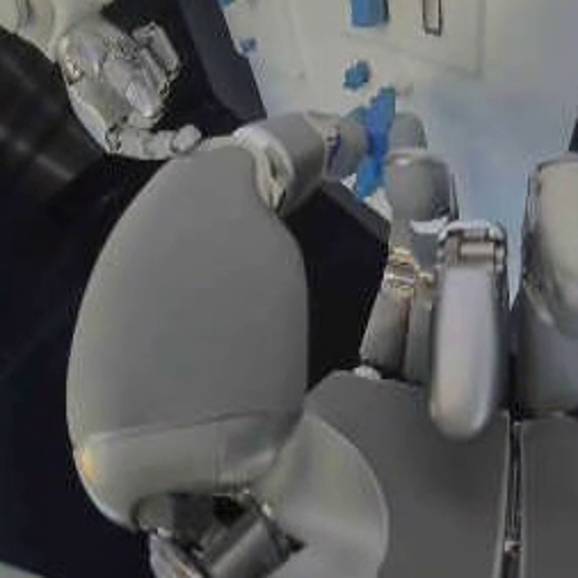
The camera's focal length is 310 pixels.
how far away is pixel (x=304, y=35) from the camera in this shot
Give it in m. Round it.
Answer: 0.22m or so.
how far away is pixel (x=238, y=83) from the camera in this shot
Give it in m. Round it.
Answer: 0.46m or so.
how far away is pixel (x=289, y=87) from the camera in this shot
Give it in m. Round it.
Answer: 0.32m or so.
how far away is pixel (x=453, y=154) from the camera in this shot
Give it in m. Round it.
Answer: 0.17m or so.
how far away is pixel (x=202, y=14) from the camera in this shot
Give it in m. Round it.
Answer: 0.42m or so.
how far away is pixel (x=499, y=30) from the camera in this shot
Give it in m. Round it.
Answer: 0.09m or so.
